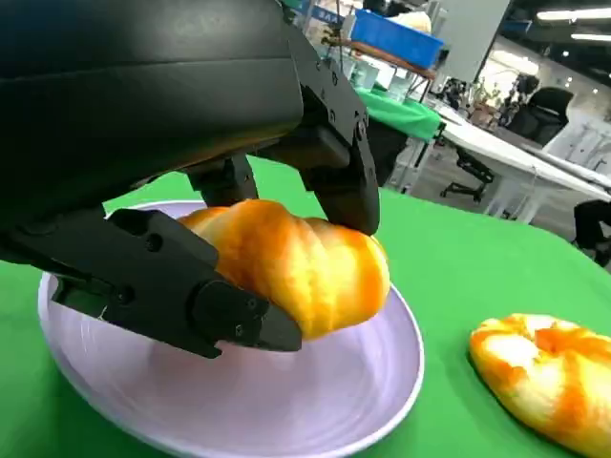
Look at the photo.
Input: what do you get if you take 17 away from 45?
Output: 28
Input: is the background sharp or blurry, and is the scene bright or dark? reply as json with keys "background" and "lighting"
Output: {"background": "blurry", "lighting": "bright"}
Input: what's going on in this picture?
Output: a black robotic gripper is holding a piece of bread over a pale plate on a green surface, with another piece of bread off to the right and an office-like room behind.
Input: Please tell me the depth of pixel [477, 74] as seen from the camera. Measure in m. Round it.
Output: Around 1.20 m
